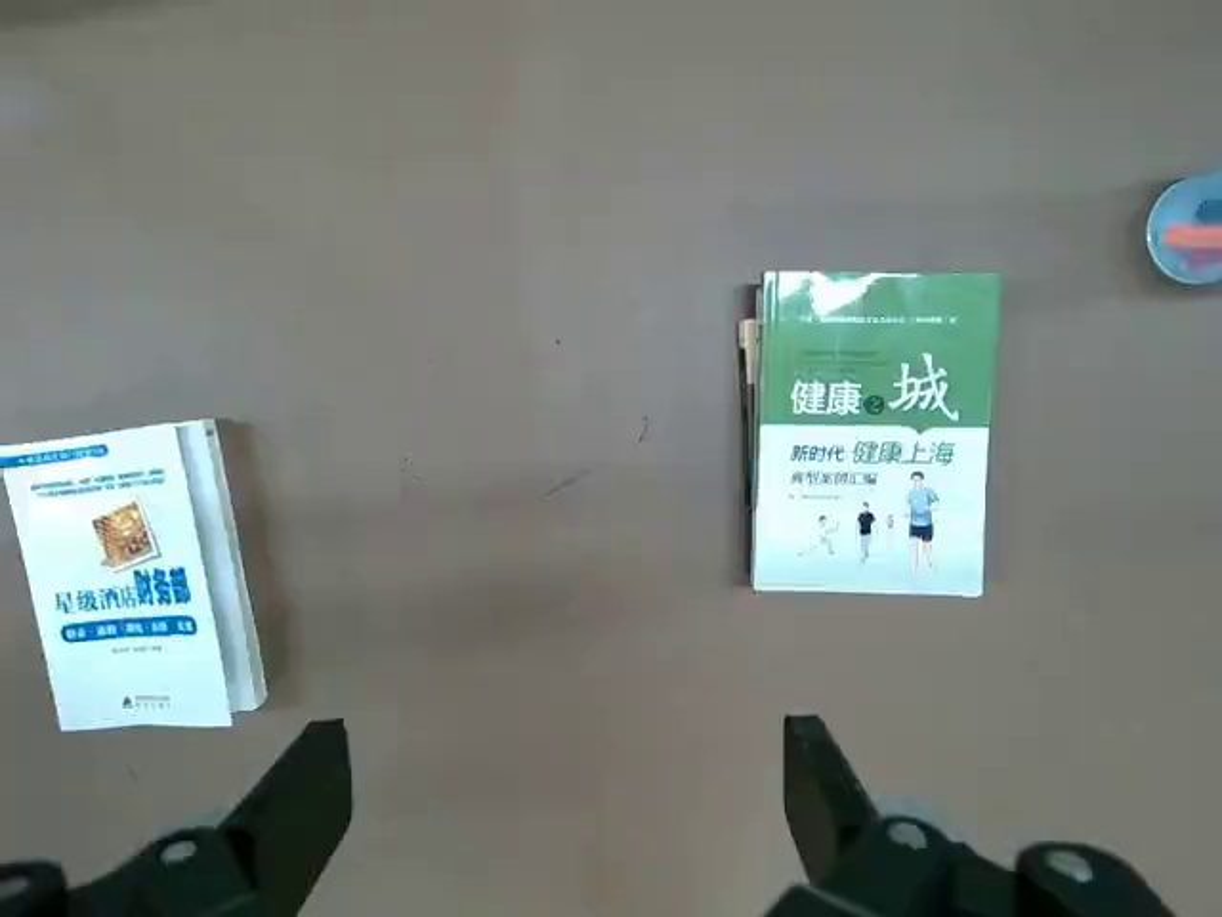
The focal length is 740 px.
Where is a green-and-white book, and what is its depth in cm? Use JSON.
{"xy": [875, 430], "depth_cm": 55.0}
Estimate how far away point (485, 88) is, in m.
0.571
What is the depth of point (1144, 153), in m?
0.565
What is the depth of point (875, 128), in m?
0.568
